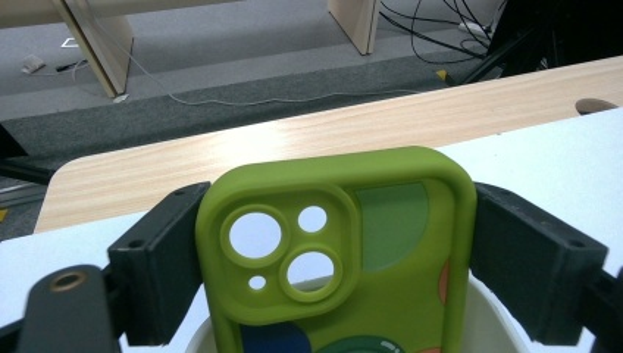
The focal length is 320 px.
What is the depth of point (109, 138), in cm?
126.7
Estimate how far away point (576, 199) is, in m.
0.241
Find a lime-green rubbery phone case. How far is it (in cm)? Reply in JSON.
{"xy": [381, 239], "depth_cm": 8.7}
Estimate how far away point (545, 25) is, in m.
1.103
